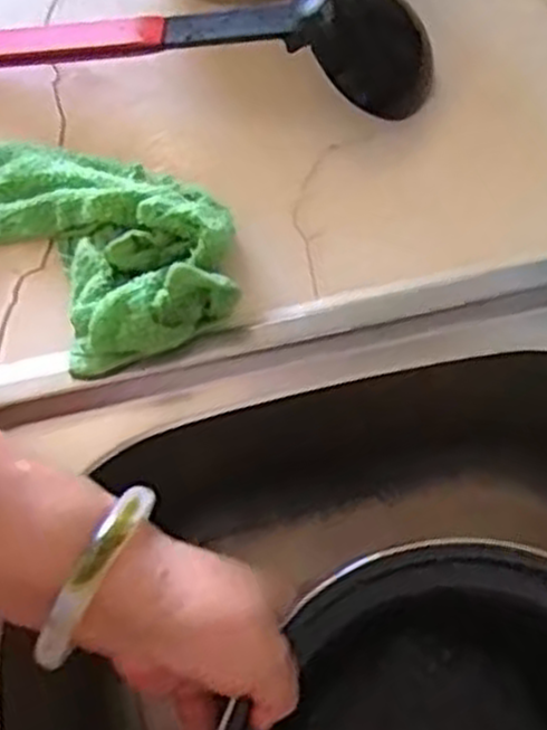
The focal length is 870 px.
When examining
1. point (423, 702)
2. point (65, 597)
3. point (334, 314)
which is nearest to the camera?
point (65, 597)

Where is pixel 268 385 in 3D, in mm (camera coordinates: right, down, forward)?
(-2, 8, 460)

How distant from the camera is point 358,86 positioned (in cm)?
47.1

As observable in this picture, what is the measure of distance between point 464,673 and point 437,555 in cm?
16.9

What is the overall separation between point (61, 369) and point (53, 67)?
0.183 m

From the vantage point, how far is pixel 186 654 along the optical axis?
1.266ft

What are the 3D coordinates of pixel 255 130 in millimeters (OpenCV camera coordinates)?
(-10, -134, 484)

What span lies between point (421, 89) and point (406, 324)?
13.7 centimetres

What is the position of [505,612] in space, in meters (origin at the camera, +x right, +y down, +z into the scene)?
(0.142, 0.147, 0.561)

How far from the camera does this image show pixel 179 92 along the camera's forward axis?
49.7cm

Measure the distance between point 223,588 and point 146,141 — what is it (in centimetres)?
25.7

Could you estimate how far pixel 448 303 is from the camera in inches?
17.92

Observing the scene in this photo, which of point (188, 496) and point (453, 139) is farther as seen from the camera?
point (188, 496)

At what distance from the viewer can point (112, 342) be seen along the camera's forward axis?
42.7 cm

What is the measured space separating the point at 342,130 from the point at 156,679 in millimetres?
292

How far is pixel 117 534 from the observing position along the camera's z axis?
1.238ft

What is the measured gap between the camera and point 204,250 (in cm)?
42.0

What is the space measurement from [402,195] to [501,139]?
0.072 m

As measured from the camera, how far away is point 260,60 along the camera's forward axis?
0.463 m

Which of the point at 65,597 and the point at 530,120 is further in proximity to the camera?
the point at 530,120

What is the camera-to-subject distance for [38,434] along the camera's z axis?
451 mm

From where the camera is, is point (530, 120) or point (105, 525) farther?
point (530, 120)

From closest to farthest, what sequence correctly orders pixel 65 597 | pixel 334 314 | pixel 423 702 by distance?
pixel 65 597, pixel 334 314, pixel 423 702
